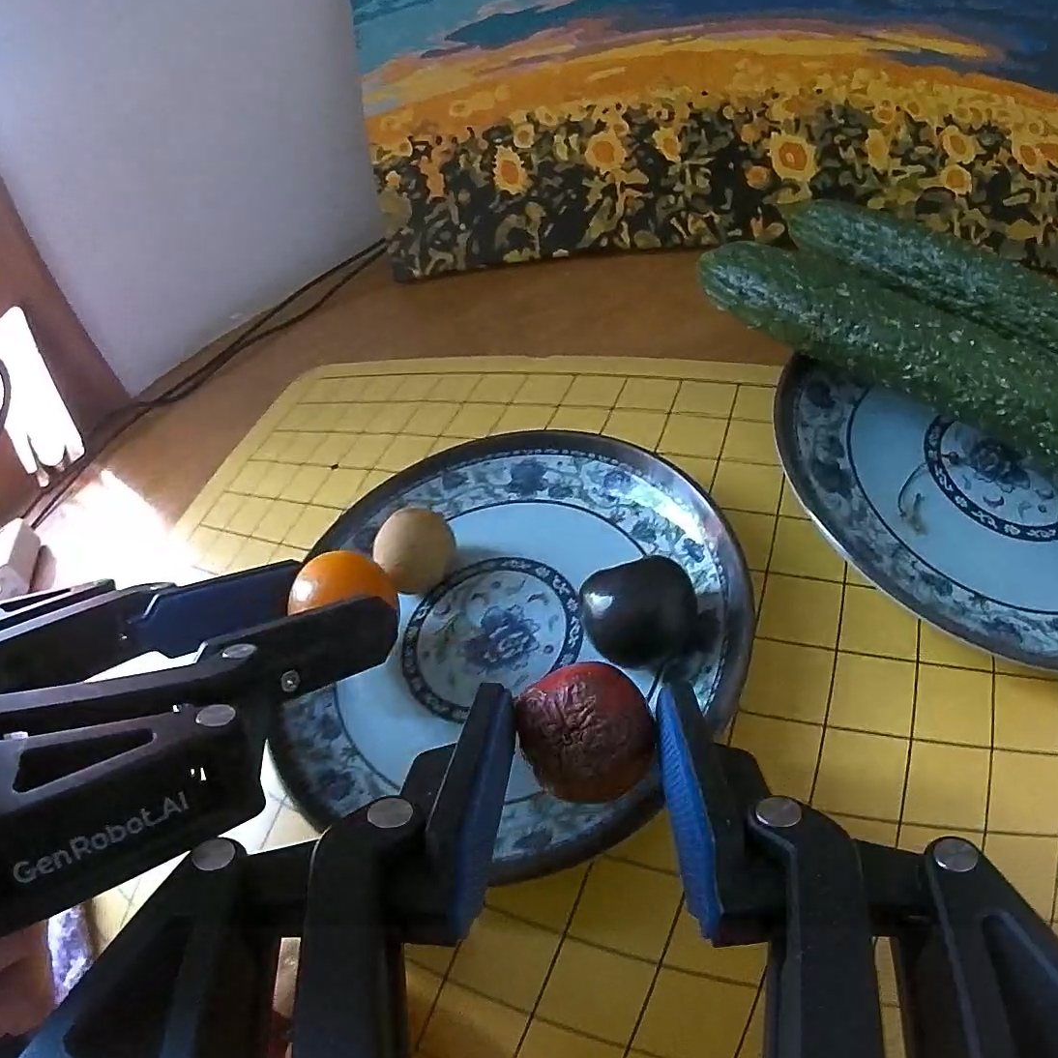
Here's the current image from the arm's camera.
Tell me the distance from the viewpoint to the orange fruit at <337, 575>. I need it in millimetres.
Its depth is about 151 mm.
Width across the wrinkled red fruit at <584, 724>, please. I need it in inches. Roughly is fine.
Best guess: 1 in.
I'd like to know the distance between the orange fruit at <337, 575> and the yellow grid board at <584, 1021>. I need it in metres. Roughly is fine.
Roughly 0.13 m.
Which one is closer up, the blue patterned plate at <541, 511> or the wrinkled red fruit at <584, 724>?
It's the wrinkled red fruit.
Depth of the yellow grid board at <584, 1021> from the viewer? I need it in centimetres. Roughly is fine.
I'd say 10 cm.
